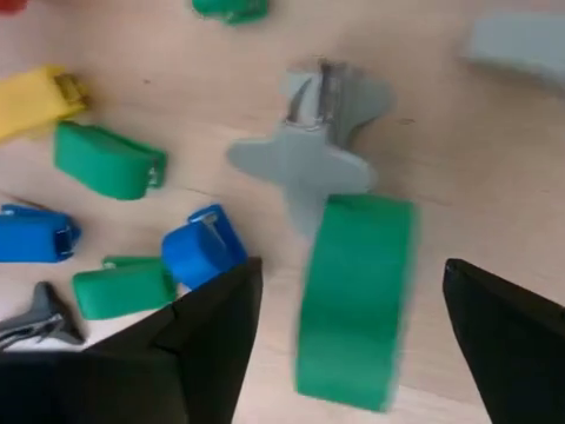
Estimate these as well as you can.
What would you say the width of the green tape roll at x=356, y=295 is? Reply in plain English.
Close to 0.9 in.

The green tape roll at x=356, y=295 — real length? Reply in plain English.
I'd guess 2.2 in.

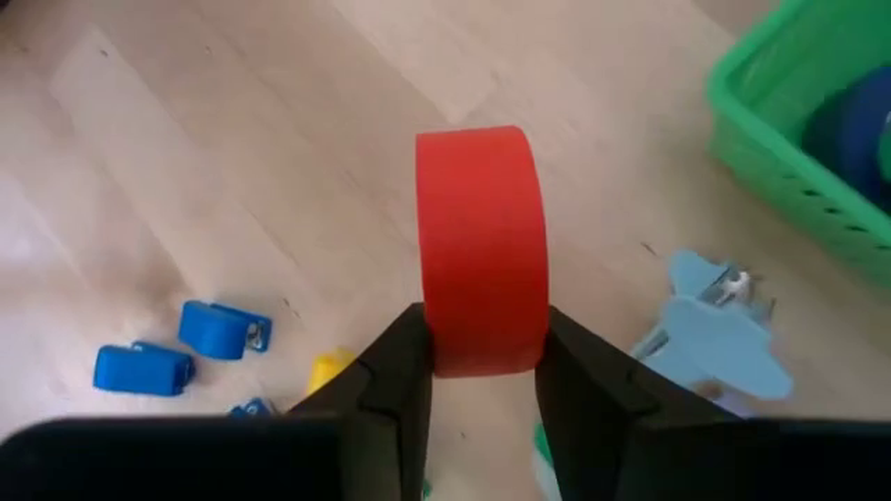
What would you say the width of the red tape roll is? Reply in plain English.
Close to 0.9 in.

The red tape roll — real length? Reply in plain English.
I'd guess 2.0 in.

